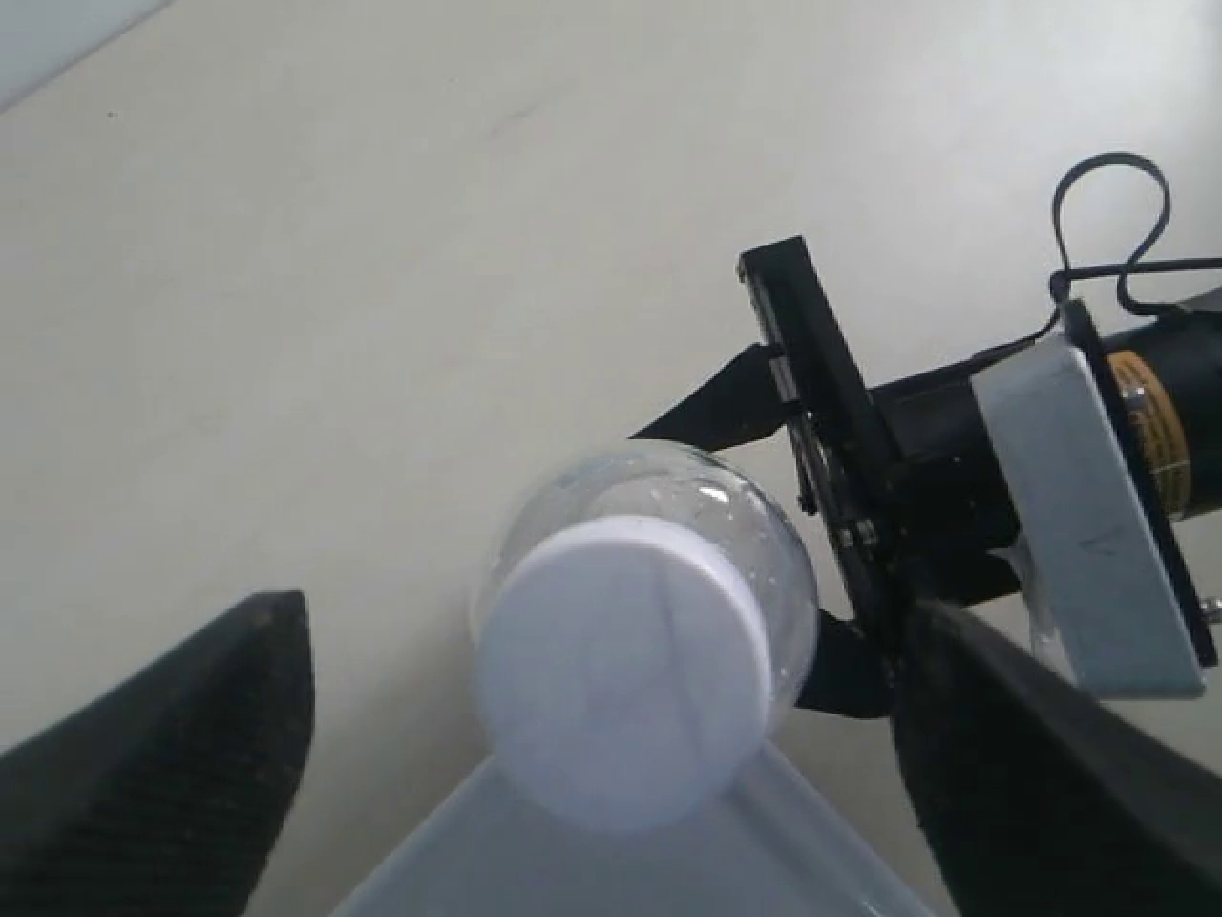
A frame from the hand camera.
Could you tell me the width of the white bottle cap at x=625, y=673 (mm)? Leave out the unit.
35
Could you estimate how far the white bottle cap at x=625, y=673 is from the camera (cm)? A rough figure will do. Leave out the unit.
11
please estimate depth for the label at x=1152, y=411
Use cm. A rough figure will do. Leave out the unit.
23
